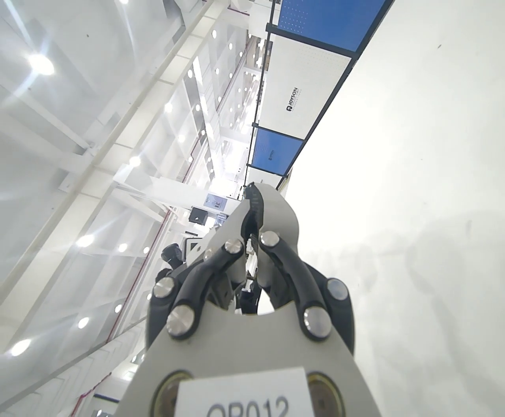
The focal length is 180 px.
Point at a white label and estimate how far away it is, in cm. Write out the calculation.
Position in the image: (279, 393)
Endpoints: (178, 392), (308, 392)
Size in the image = 308 - 178 = 130 px
Real size: about 3.4 cm
Depth = focal length * real size / size in the image = 180 * 3.4 / 130 = 4.7 cm
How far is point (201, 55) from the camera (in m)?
4.790
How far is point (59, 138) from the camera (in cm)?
315.9
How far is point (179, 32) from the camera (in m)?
4.786
